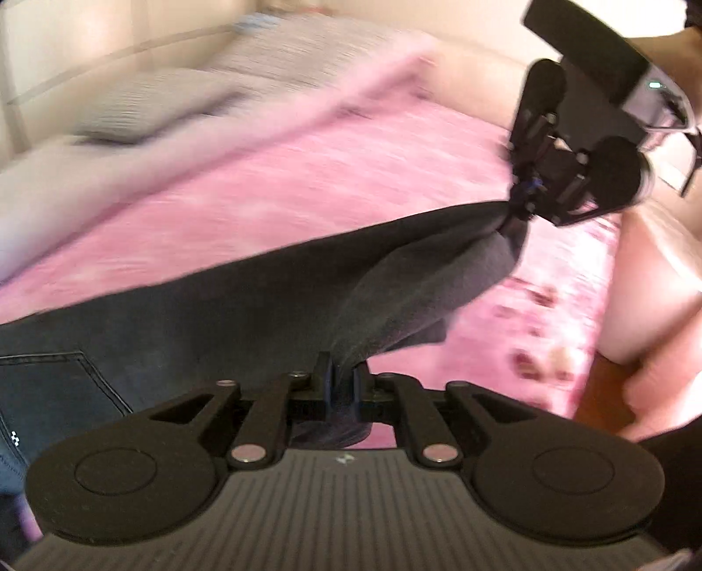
Question: Depth estimate for the spot at pixel column 484, row 455, please. [cm] Just the number.
Answer: 6.0

Question: At what distance from the camera does the spot at pixel column 558, row 80 appear? [cm] Just the number.
Answer: 15.3

Question: Which of these is closer to the viewer: the spot at pixel column 356, row 171 or the spot at pixel column 198, row 421?
Answer: spot at pixel column 198, row 421

Question: how far between the spot at pixel column 123, row 236 and the spot at pixel column 481, row 81
[cm] Just the number.
Answer: 128.7

Question: i need the depth for the spot at pixel column 299, row 461
[cm] Just the number.
Answer: 6.2

Question: Now find how far the spot at pixel column 484, row 455 is from the spot at pixel column 356, row 171. [cm] Just the number.
Answer: 72.1

